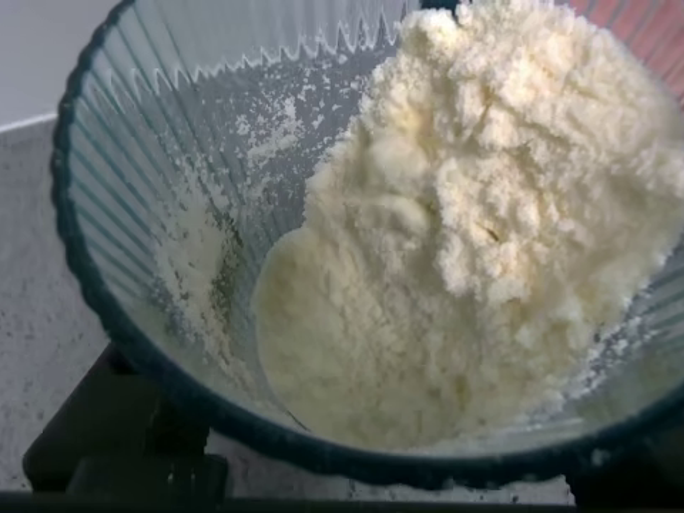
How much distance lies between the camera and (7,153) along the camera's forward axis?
288mm

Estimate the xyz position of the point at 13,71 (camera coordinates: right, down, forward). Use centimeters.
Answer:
(-19.7, -11.1, 26.8)

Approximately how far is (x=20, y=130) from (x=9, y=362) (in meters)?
0.160

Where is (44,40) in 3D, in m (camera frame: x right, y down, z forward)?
(-0.171, -0.125, 0.258)

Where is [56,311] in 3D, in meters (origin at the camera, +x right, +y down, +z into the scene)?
(-0.152, 0.029, 0.239)

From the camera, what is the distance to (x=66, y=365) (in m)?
0.227

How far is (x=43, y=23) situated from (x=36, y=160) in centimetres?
8.2

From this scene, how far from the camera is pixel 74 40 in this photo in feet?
0.863

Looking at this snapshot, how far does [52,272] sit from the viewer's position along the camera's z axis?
250 millimetres

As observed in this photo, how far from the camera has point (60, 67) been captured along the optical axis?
0.275 metres

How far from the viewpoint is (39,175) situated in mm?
280

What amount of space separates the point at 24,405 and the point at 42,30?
0.204 metres

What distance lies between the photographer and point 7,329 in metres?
0.236

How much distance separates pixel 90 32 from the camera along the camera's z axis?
0.261 m

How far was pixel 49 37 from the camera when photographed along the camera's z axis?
258 millimetres
